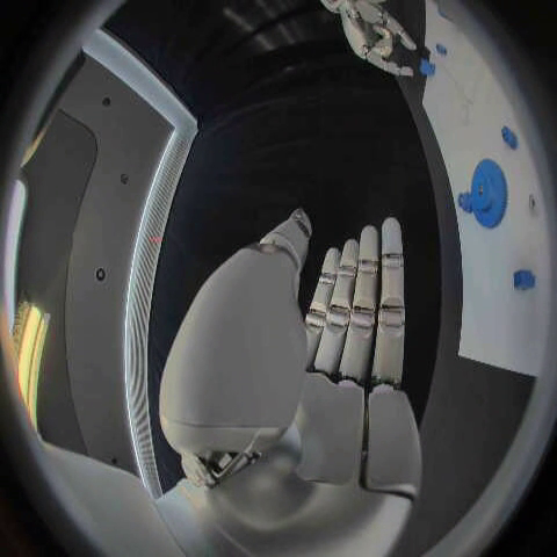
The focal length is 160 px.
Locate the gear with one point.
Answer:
(487,193)

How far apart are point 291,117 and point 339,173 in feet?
1.50

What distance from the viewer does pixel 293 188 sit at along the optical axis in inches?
25.24

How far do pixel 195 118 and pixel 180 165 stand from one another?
49.1 cm

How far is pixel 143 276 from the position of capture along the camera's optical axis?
0.90 metres

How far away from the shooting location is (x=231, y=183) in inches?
31.38

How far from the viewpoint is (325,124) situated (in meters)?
0.63

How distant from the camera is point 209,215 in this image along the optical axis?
0.82 m

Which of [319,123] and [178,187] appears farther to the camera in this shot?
[178,187]

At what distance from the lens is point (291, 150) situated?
2.232 ft

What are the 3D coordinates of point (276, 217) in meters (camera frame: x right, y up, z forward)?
(-0.020, 0.206, 0.648)

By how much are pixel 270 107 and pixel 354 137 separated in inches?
24.19

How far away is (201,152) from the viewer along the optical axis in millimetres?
1021

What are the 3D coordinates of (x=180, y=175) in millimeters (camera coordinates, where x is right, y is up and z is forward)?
(-876, 712, 1091)

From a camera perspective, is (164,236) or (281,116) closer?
(281,116)

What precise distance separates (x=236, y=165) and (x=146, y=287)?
0.95 meters

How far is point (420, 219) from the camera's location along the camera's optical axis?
0.40 m
